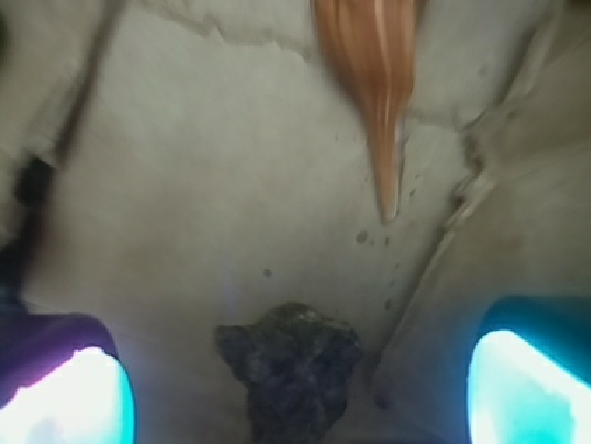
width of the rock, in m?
My estimate is 0.028 meters.

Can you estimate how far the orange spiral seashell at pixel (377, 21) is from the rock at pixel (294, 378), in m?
It comes to 0.078 meters.

